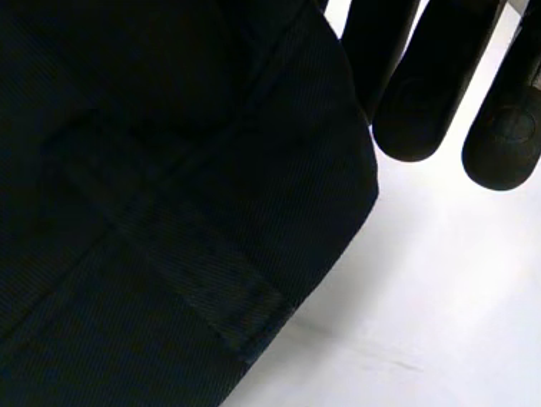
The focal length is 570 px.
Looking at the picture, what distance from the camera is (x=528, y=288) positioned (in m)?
0.269

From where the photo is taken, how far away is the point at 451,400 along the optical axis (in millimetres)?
204

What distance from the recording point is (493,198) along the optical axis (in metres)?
0.301

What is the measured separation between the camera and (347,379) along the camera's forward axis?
0.617ft

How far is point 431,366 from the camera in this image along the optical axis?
8.23 inches

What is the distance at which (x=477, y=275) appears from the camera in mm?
254

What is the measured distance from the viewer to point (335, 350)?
19.3 centimetres

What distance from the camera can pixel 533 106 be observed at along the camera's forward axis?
0.359 feet

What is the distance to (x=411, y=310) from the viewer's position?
0.723 feet

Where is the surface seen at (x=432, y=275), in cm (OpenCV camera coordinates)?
(7.0, 3.1, 23.9)

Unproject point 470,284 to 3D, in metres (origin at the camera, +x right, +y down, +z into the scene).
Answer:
(0.090, 0.036, 0.248)
